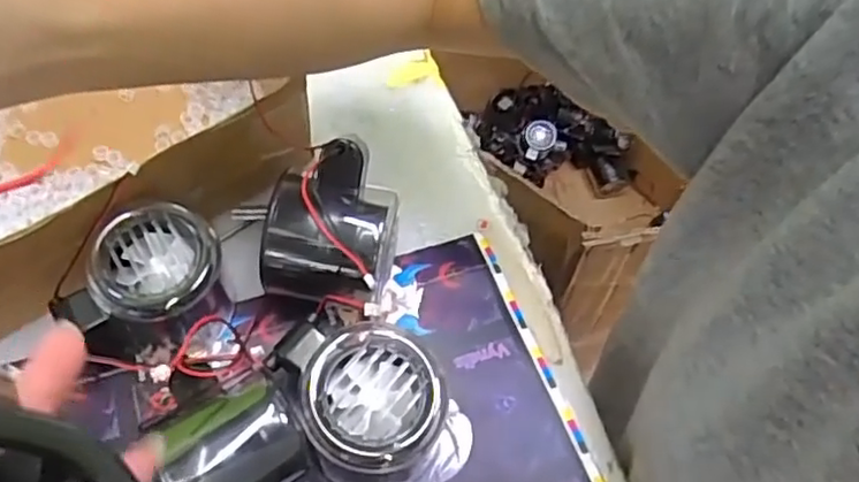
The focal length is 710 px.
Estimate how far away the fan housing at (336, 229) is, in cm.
32.2
